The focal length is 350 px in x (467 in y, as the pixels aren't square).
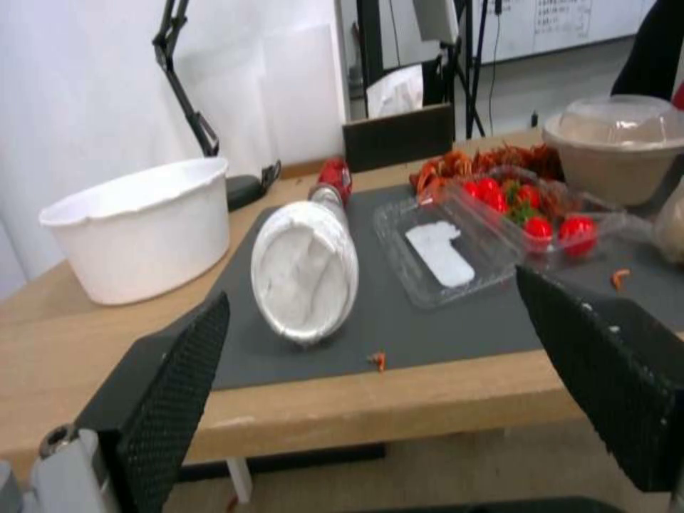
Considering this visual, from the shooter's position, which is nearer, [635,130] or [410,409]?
[410,409]

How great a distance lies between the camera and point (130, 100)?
801mm

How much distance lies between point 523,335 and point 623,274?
11.8 centimetres

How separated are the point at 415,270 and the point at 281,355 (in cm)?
15.5

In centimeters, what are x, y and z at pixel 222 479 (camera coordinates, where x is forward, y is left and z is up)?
(124.4, 43.4, -58.7)

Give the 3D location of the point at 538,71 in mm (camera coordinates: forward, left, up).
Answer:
(2615, -1489, 1094)

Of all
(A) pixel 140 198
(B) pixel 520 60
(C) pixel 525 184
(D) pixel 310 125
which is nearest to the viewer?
(C) pixel 525 184

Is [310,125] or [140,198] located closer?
[140,198]

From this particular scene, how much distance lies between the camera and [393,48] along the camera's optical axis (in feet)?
8.393

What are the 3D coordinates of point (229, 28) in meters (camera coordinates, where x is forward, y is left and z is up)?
(0.754, 0.250, 0.386)

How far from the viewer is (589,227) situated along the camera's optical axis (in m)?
0.322

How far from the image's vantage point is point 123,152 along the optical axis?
0.838 metres

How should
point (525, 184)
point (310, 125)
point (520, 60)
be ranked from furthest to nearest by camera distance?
1. point (520, 60)
2. point (310, 125)
3. point (525, 184)

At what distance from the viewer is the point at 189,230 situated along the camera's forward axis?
446 mm

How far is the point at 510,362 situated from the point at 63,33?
3.291ft

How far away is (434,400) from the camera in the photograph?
239 millimetres

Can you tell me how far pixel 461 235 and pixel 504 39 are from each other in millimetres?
2430

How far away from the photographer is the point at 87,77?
0.787m

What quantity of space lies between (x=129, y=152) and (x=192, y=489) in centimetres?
89.5

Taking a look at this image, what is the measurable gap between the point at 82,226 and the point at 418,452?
105.9 cm

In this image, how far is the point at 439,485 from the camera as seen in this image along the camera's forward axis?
104.5 centimetres

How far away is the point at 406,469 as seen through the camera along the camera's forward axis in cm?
110.5
